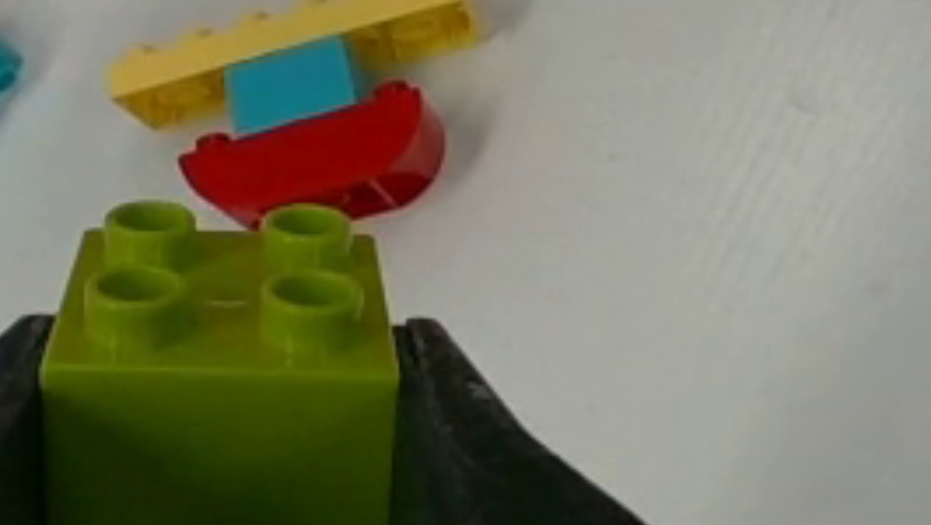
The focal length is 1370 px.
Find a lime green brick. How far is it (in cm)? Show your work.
Pixel: (218, 334)
Opposite edges: (43, 373), (397, 383)
Apparent span = sqrt((397 - 43)^2 + (383 - 373)^2) = 354 px
Physical span ≈ 3.1 cm
Distance from the camera = focal length * physical span / apparent span = 1370 * 3.1 / 354 = 12.0 cm
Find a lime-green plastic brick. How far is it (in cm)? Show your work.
Pixel: (218, 404)
Opposite edges: (43, 374), (397, 383)
Apparent span = sqrt((397 - 43)^2 + (383 - 374)^2) = 354 px
Physical span ≈ 3.1 cm
Distance from the camera = focal length * physical span / apparent span = 1370 * 3.1 / 354 = 12.0 cm
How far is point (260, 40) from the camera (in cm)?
34.5
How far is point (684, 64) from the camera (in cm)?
34.2
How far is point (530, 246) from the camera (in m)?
0.342
